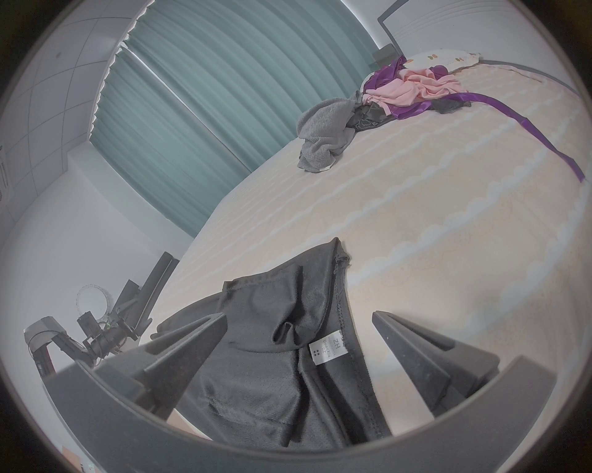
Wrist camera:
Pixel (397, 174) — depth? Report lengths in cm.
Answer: 18.0 centimetres
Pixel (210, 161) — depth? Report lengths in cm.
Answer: 154.2 centimetres
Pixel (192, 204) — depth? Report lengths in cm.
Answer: 196.2 centimetres
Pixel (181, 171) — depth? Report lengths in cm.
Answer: 161.6 centimetres
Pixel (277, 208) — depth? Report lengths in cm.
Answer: 35.3 centimetres
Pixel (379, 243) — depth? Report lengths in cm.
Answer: 14.2 centimetres
